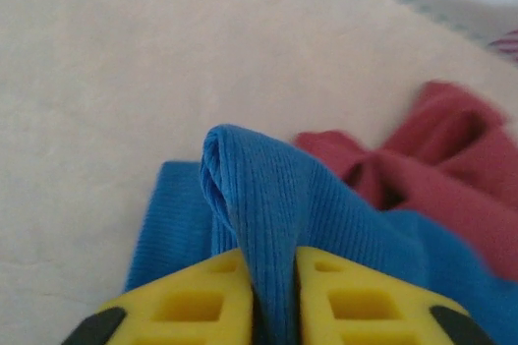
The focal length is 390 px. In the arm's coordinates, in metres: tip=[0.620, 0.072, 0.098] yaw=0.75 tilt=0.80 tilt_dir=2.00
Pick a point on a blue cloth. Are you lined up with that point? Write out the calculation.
Blue cloth: pixel (271, 201)
Spot straight below the gripper: (276, 267)
Gap right in the picture ≈ -0.006 m
Gap up in the picture ≈ 0.014 m
Picture right, in the arm's axes = (cos(yaw), sin(yaw)) = (cos(0.75), sin(0.75)) = (0.732, 0.682)
Picture up, in the arm's axes = (-sin(yaw), cos(yaw)) = (-0.682, 0.732)
Move = gap right * picture right + gap up * picture up = -0.006 * (0.732, 0.682) + 0.014 * (-0.682, 0.732) = (-0.014, 0.006) m
New position = tip + move = (0.620, 0.072) + (-0.014, 0.006) = (0.606, 0.078) m
Length of the move = sqrt((-0.014)^2 + 0.006^2) = 0.015 m
Lined up (within 0.02 m)? 0.015 < 0.02, so yes
